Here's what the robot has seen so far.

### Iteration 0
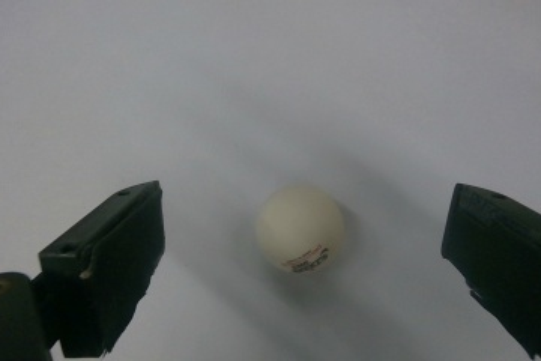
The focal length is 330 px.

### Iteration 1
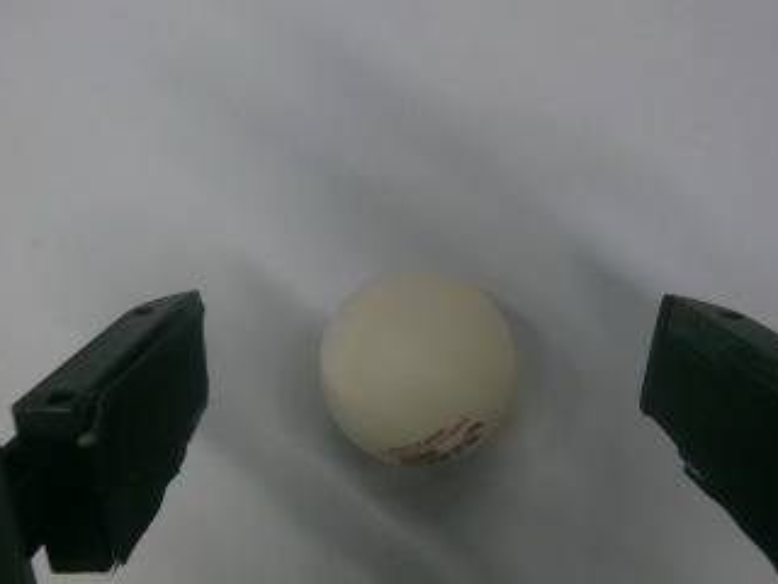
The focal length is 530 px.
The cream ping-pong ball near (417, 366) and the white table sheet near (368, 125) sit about 7.7 cm from each other.
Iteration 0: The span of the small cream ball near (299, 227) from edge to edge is 3.7 cm.
